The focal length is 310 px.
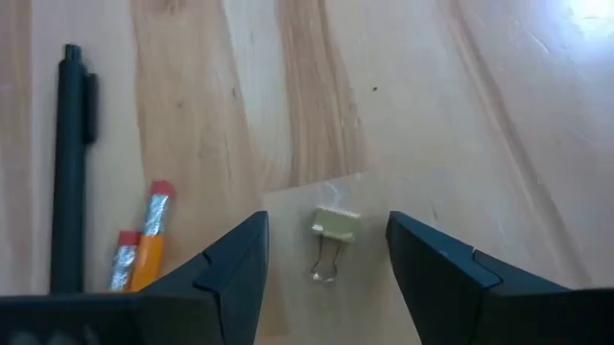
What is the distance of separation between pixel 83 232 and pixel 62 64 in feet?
0.224

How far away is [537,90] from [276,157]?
0.109 m

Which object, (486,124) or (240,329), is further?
(486,124)

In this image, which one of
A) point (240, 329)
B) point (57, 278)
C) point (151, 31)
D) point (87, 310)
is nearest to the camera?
point (87, 310)

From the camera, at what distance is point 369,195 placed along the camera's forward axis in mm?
116

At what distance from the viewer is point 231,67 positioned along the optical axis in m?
0.131

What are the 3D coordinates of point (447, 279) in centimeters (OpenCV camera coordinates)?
(3.3, 2.4, 7.1)

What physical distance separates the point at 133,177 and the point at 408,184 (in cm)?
10.4

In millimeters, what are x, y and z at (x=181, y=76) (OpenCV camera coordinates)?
(-52, -40, 130)

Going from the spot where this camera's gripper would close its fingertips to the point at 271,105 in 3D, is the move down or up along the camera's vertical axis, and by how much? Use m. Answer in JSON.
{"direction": "up", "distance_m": 0.046}

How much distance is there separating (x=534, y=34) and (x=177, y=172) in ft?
0.520

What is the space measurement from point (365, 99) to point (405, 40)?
0.108ft

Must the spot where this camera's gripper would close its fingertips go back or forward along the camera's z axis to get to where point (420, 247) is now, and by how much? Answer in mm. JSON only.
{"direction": "back", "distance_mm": 26}

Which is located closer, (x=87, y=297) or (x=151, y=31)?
(x=87, y=297)

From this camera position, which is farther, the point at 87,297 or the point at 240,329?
the point at 240,329

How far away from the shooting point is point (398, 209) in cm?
11.4

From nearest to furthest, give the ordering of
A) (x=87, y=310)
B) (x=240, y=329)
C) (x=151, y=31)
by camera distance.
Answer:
(x=87, y=310) → (x=240, y=329) → (x=151, y=31)

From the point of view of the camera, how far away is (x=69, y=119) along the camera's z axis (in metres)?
0.120

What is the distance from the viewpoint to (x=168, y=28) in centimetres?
13.6

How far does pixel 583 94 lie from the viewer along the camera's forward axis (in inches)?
4.90

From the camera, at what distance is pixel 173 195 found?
4.60 inches

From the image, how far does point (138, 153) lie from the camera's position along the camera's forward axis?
121 millimetres

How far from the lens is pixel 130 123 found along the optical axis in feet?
0.410

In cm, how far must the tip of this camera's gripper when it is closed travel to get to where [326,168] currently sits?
2.3

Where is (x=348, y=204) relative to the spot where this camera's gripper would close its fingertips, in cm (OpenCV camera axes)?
(0.5, -0.7, 0.6)

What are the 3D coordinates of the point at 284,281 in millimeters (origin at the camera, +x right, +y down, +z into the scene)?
(-7, 37, 108)

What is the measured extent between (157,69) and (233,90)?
3.4cm
